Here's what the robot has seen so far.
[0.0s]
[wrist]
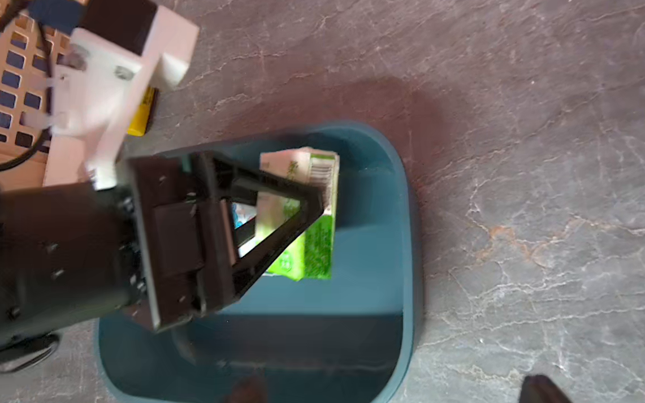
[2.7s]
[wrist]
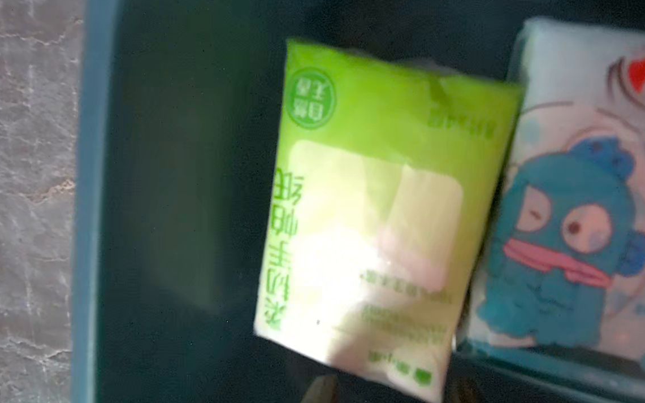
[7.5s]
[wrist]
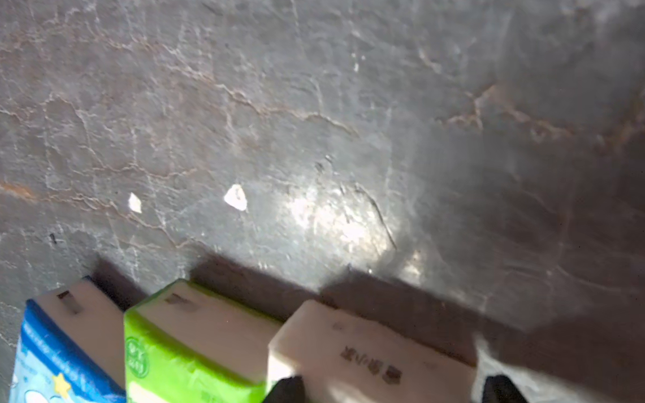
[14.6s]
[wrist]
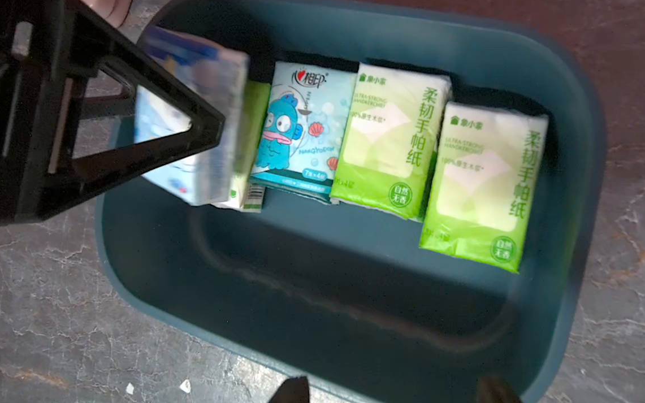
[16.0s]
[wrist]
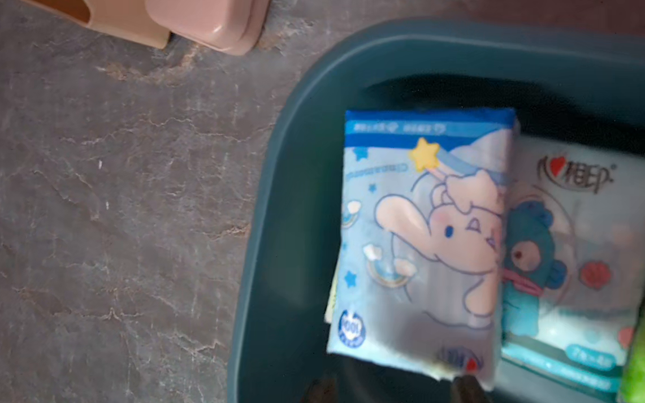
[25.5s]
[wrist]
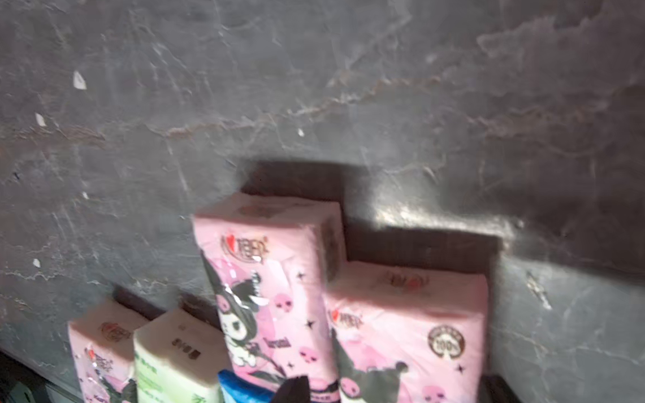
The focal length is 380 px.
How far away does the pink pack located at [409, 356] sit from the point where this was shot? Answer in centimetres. 11.9 cm
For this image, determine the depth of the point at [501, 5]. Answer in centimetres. 9.4 cm
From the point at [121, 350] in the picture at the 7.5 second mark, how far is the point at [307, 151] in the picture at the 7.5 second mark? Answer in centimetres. 10.6 cm
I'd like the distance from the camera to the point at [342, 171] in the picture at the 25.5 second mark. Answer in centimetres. 14.1 cm
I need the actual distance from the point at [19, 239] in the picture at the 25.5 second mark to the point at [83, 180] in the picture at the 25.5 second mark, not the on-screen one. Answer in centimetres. 11.1 cm
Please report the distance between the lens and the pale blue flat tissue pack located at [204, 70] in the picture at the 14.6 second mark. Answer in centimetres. 21.6 cm
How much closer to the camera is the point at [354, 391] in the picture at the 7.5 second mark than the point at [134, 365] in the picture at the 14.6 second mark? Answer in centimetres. 21.4 cm
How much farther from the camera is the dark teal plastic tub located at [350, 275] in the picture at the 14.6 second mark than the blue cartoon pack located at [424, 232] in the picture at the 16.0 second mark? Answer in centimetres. 13.1 cm
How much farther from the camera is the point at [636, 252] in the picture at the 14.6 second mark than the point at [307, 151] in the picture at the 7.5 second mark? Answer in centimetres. 6.3 cm
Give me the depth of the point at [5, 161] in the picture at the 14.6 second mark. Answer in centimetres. 12.9 cm
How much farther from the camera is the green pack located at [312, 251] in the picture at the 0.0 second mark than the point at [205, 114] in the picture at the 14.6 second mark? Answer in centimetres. 4.9 cm
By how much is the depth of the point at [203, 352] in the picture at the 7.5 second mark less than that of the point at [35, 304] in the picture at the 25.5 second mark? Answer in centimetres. 21.2 cm
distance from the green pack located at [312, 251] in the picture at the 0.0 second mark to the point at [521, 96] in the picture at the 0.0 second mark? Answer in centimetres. 17.4 cm
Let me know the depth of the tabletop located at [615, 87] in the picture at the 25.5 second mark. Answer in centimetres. 8.5 cm
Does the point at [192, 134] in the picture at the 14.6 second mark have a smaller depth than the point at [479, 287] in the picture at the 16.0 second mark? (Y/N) N
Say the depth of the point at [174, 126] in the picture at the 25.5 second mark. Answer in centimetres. 18.0 cm
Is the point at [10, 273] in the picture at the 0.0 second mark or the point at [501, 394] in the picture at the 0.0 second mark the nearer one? The point at [10, 273] in the picture at the 0.0 second mark
